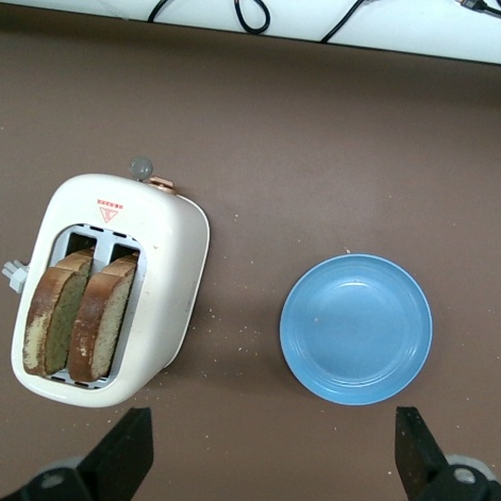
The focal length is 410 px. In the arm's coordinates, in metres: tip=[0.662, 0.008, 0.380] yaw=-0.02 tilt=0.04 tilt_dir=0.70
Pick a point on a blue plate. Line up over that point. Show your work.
Blue plate: at (355, 330)
Where the gripper would land: (285, 289)
Error right in the picture ≈ 0.093 m
Error up in the picture ≈ -0.056 m
Picture right, in the arm's axes = (cos(yaw), sin(yaw)) = (cos(-0.02), sin(-0.02)) = (1.000, -0.020)
Picture up, in the arm's axes = (-sin(yaw), cos(yaw)) = (0.020, 1.000)
Move = error right * picture right + error up * picture up = 0.093 * (1.000, -0.020) + (-0.056) * (0.020, 1.000) = (0.092, -0.058) m
Goal = tip + move = (0.662, 0.008) + (0.092, -0.058) = (0.754, -0.050) m
Distance to move = sqrt(0.092^2 + (-0.058)^2) = 0.109 m
Already lined up (within 0.02 m)? 0.109 >= 0.02, so no
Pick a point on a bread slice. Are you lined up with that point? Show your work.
Bread slice: at (98, 323)
Where the gripper would land: (285, 289)
Error right in the picture ≈ -0.148 m
Error up in the picture ≈ 0.003 m
Picture right, in the arm's axes = (cos(yaw), sin(yaw)) = (cos(-0.02), sin(-0.02)) = (1.000, -0.020)
Picture up, in the arm's axes = (-sin(yaw), cos(yaw)) = (0.020, 1.000)
Move = error right * picture right + error up * picture up = -0.148 * (1.000, -0.020) + 0.003 * (0.020, 1.000) = (-0.148, 0.006) m
Goal = tip + move = (0.662, 0.008) + (-0.148, 0.006) = (0.514, 0.014) m
Distance to move = sqrt((-0.148)^2 + 0.006^2) = 0.148 m
Lined up (within 0.02 m)? 0.148 >= 0.02, so no
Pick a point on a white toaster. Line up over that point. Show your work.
White toaster: at (117, 217)
Where the gripper would land: (285, 289)
Error right in the picture ≈ -0.152 m
Error up in the picture ≈ 0.091 m
Picture right, in the arm's axes = (cos(yaw), sin(yaw)) = (cos(-0.02), sin(-0.02)) = (1.000, -0.020)
Picture up, in the arm's axes = (-sin(yaw), cos(yaw)) = (0.020, 1.000)
Move = error right * picture right + error up * picture up = -0.152 * (1.000, -0.020) + 0.091 * (0.020, 1.000) = (-0.150, 0.094) m
Goal = tip + move = (0.662, 0.008) + (-0.150, 0.094) = (0.512, 0.102) m
Distance to move = sqrt((-0.150)^2 + 0.094^2) = 0.177 m
Already lined up (within 0.02 m)? 0.177 >= 0.02, so no
